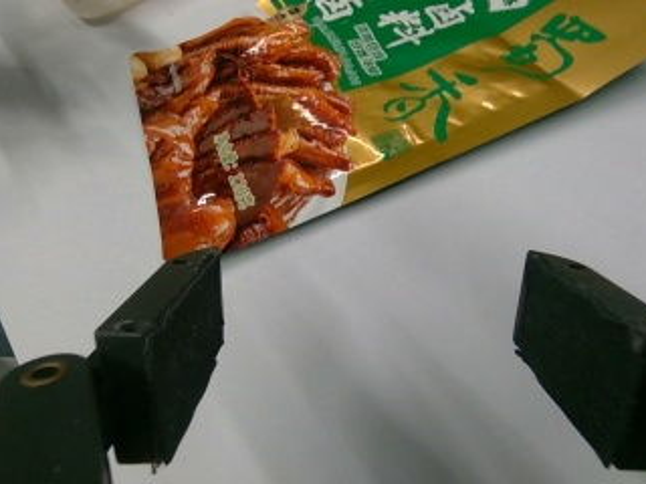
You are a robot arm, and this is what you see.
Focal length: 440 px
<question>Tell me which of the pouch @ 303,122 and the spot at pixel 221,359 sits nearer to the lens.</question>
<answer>the spot at pixel 221,359</answer>
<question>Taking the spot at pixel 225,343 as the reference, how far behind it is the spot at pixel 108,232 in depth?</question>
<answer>4.2 centimetres</answer>
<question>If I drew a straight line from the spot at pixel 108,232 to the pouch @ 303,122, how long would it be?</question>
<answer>10.0 centimetres</answer>
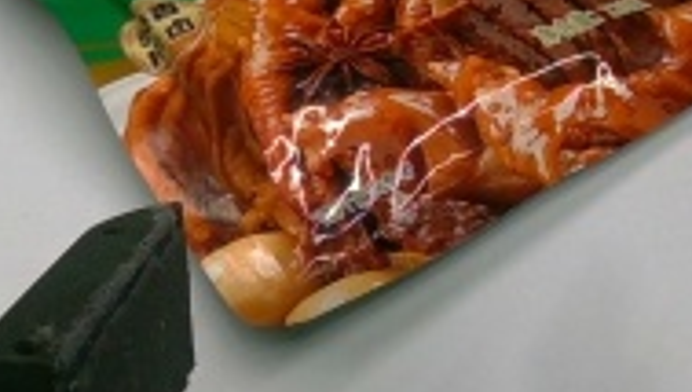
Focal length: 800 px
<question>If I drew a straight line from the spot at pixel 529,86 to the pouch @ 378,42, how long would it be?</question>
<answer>3.8 centimetres</answer>
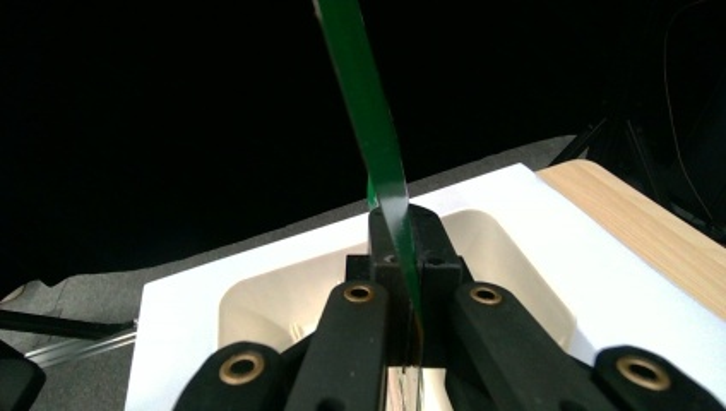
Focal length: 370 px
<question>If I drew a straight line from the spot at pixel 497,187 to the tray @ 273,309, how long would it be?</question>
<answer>31.6 centimetres</answer>
